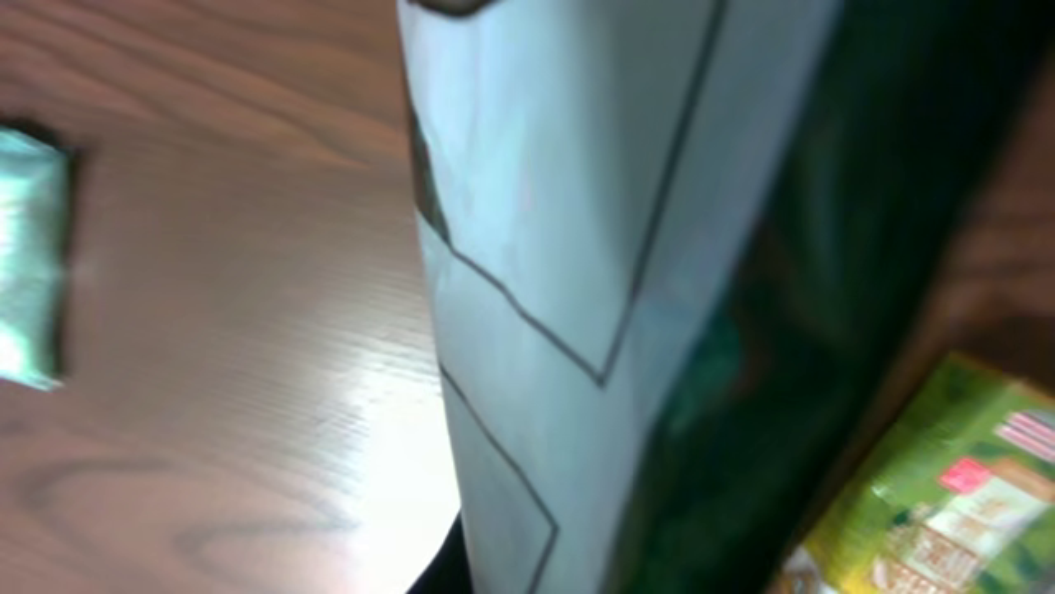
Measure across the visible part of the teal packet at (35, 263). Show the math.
Real size ≈ 12.8 cm
Edges: (35, 137), (35, 386)
Apparent size = 386 − 137 = 249 px
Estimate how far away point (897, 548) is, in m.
0.219
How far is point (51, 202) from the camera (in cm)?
25.5
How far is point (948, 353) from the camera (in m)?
0.230
